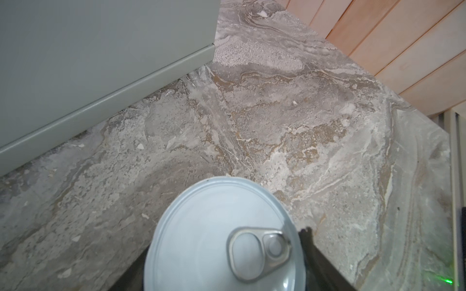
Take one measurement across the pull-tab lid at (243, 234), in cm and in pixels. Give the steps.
Actual size ≈ 7.3 cm
Edges: (154, 234), (297, 234)
Size in pixels = 297 − 154 = 143 px
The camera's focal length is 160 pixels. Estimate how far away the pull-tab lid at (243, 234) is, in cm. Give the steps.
Depth = focal length × actual size / size in pixels = 160 × 7.3 / 143 = 8.2 cm
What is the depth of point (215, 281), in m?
0.074
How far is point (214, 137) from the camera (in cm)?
17.5
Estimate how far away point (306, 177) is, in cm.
18.2
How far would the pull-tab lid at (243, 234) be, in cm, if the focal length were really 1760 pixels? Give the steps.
Depth = focal length × actual size / size in pixels = 1760 × 7.3 / 143 = 89.8 cm
